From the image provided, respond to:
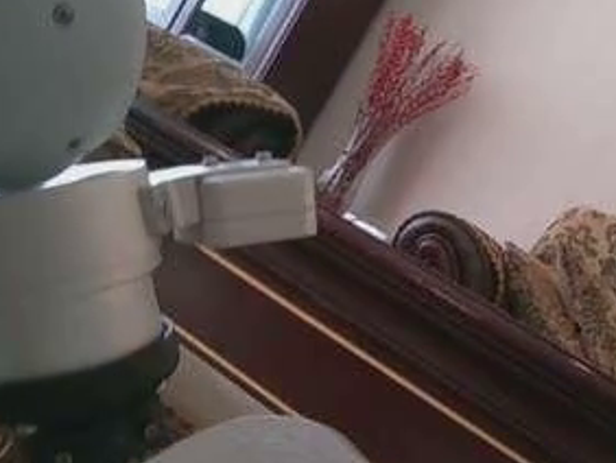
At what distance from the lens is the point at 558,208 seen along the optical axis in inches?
115.33

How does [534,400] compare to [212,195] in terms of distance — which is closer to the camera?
[212,195]

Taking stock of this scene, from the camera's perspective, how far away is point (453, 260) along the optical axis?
6.765 ft

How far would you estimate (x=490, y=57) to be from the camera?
319.7 cm

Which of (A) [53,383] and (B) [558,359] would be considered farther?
(B) [558,359]

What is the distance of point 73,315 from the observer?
262 millimetres

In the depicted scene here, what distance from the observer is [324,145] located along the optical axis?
135.56 inches

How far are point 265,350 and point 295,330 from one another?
42mm

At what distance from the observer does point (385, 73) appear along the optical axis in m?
3.118

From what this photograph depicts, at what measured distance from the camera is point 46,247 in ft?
0.842

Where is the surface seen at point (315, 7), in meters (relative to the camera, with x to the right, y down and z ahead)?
(0.038, -0.785, 3.190)

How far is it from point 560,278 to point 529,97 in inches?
46.67

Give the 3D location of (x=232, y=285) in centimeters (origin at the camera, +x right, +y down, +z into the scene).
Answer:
(-8.0, 6.0, 94.7)

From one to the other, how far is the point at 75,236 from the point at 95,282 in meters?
0.015

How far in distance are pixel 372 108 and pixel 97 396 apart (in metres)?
2.937

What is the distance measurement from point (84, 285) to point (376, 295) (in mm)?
603

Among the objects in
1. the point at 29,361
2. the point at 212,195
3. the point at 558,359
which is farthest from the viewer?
the point at 558,359

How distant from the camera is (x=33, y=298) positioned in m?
0.257

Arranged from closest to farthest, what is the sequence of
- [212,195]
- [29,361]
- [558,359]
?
1. [29,361]
2. [212,195]
3. [558,359]

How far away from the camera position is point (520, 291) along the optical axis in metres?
2.068

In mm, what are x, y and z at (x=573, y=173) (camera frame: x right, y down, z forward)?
(921, -204, 2935)

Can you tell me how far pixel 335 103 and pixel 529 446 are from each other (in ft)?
9.209

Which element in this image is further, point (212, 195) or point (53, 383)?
point (212, 195)
